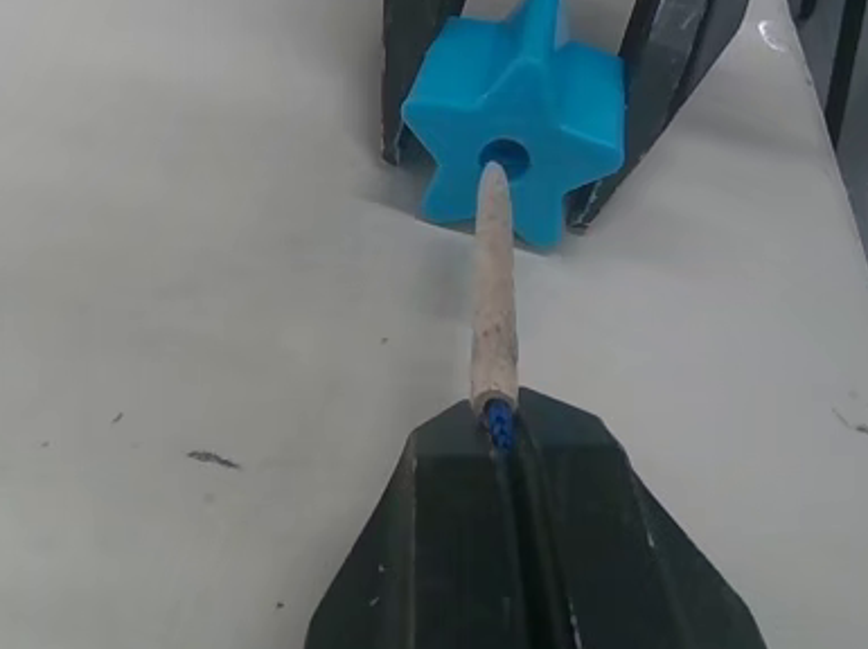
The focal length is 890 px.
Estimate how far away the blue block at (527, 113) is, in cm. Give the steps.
True size: about 3.3 cm
Opposite edges: (404, 113), (623, 113)
Size in the image = 623 - 404 = 219 px
Distance from the camera = focal length * true size / size in the image = 890 * 3.3 / 219 = 13.4 cm
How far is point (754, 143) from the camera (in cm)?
18.1
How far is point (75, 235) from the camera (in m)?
0.13
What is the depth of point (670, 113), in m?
0.14
